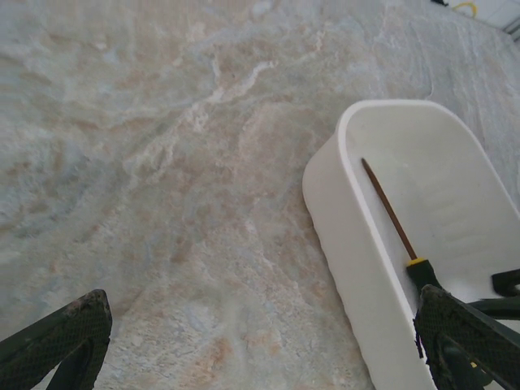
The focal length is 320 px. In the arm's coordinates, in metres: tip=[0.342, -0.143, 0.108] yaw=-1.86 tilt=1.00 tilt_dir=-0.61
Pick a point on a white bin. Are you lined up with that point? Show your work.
White bin: at (453, 207)
Spot straight below the gripper: (183, 326)
Gap right in the picture ≈ 0.230 m
Gap up in the picture ≈ 0.103 m
Picture right, in the arm's axes = (cos(yaw), sin(yaw)) = (cos(-1.86), sin(-1.86)) = (-0.285, -0.958)
Picture up, in the arm's axes = (-sin(yaw), cos(yaw)) = (0.958, -0.285)
Move = gap right · picture right + gap up · picture up = 0.230 · (-0.285, -0.958) + 0.103 · (0.958, -0.285) = (0.033, -0.250) m
Goal = tip + move = (0.342, -0.143) + (0.033, -0.250) = (0.375, -0.393) m
Length of the move = √(0.033² + (-0.250)²) = 0.252 m
Lined up (within 0.02 m)? 0.252 ≥ 0.02, so no
